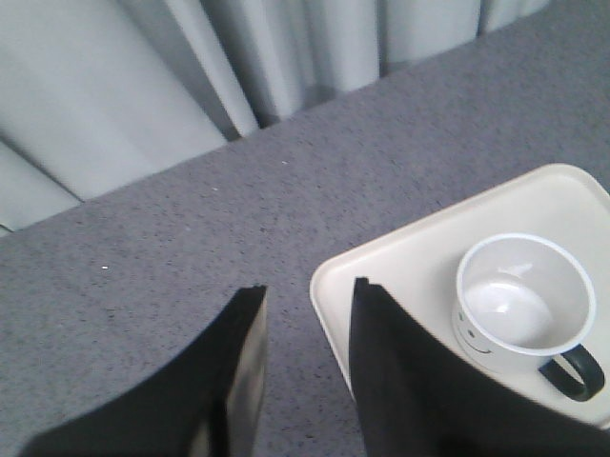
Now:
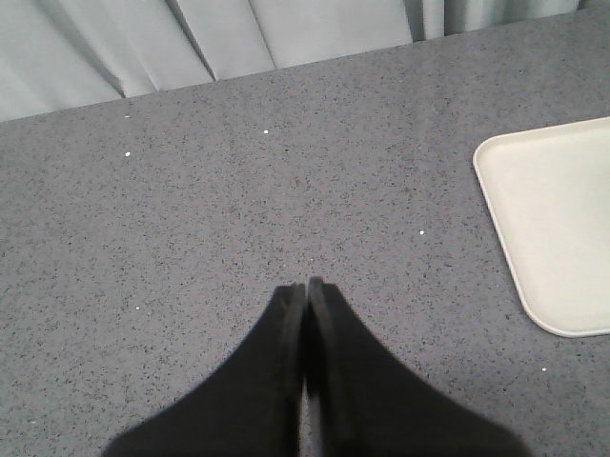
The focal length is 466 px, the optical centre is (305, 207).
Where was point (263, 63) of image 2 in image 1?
[64, 202]
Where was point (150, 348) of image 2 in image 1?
out of view
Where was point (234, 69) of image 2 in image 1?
[30, 216]
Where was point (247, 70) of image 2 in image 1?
[46, 214]
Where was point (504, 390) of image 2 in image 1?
out of view
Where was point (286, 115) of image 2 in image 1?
[102, 267]
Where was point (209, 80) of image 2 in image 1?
[2, 234]
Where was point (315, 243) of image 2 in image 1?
hidden
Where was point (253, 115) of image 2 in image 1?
[62, 275]
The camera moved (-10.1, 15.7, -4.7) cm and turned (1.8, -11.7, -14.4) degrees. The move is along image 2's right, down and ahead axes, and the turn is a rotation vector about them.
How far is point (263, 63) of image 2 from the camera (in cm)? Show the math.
In image 1: (64, 202)
Lens distortion: small
Corrected for the turn = (64, 202) rotated by (-1.8, 11.7, 14.4) degrees = (180, 173)
Shift in y = 173 - 63 = 110 px
Pixels from centre = 173 - 207 = -34 px
Depth = (focal length × move down - pixels from centre × move ahead) / shift = (466 × 15.7 - (-34) × (-4.7)) / 110 = (7316.2 - 159.8) / 110 = 7156.4 / 110 = 65.1 cm
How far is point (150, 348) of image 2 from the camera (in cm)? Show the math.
In image 1: out of view, so can't triangulate
Estimated depth ≈ 44.8 cm
